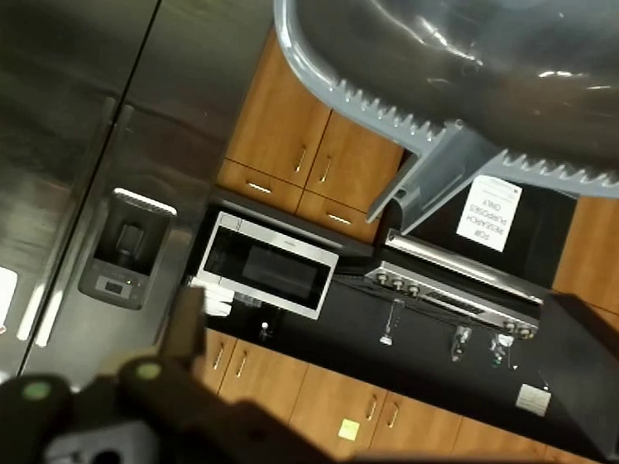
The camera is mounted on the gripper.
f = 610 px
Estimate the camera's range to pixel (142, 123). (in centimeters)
Roughly 192.7 cm.
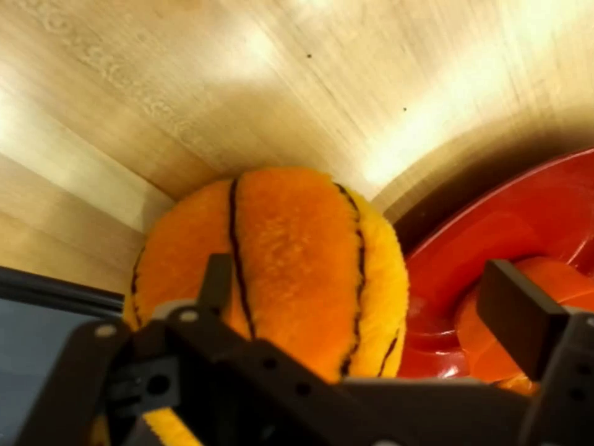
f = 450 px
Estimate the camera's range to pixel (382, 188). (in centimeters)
Roughly 26.4 cm.
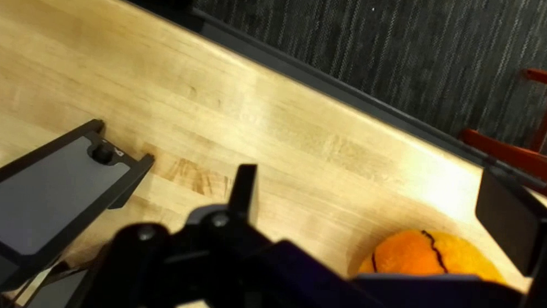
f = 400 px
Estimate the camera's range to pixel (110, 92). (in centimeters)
Roughly 37.6 cm.
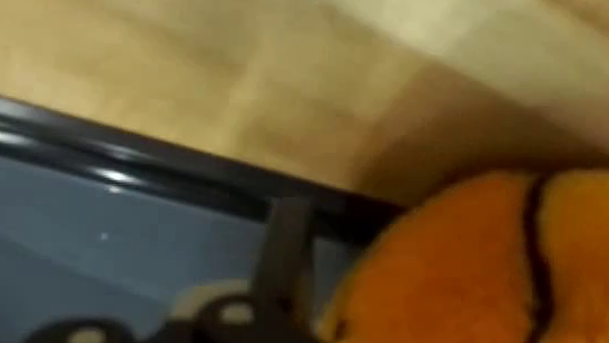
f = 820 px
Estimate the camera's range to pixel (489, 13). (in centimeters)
Roughly 15.4 cm.
